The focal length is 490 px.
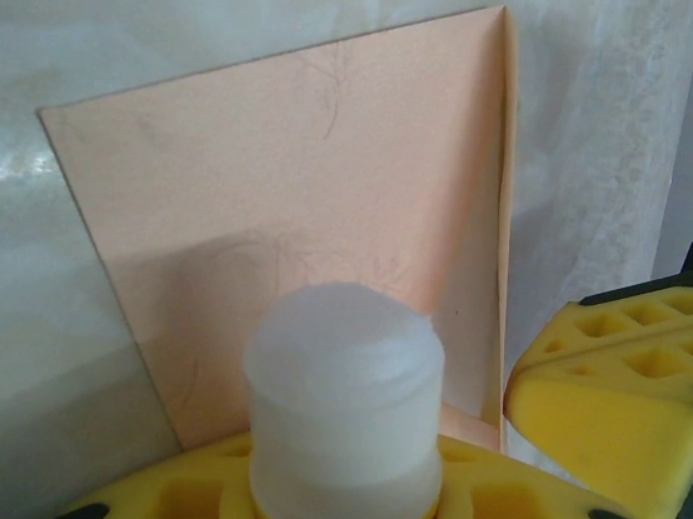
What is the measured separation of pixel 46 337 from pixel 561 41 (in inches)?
7.16

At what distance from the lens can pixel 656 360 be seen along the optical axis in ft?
0.361

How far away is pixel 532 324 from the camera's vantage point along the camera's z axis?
211 millimetres

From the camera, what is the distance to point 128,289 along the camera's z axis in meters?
0.067

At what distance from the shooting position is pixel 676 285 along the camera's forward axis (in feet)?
0.440

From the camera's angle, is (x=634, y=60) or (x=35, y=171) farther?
(x=634, y=60)

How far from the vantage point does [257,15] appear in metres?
0.075

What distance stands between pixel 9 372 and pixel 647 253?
477mm

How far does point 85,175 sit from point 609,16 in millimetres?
230

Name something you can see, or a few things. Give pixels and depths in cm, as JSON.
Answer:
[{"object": "glue stick", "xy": [342, 410], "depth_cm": 4.9}, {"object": "envelope", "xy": [300, 210], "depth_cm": 8.9}]

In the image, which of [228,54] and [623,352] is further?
[623,352]

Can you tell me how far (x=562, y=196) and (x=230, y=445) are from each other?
0.178 m

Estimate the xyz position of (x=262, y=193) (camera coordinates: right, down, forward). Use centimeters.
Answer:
(-1.4, -1.1, 8.2)

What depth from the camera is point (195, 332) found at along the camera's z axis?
76 mm

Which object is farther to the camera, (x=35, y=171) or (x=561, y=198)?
(x=561, y=198)

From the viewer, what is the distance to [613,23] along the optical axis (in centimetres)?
21.7

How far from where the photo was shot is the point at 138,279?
68 mm

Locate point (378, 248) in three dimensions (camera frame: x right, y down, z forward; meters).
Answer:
(0.007, -0.002, 0.108)
